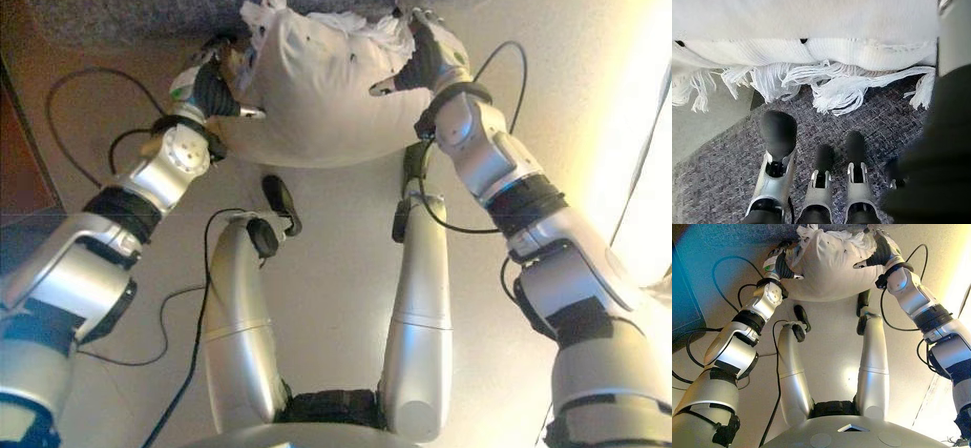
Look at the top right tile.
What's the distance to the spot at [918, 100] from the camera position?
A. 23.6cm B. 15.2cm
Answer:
B
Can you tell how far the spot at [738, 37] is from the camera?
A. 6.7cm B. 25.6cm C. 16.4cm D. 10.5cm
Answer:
C
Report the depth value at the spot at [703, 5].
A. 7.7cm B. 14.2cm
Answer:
B
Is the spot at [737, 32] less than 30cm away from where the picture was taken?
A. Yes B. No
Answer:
A
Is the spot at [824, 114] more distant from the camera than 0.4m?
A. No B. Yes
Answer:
A
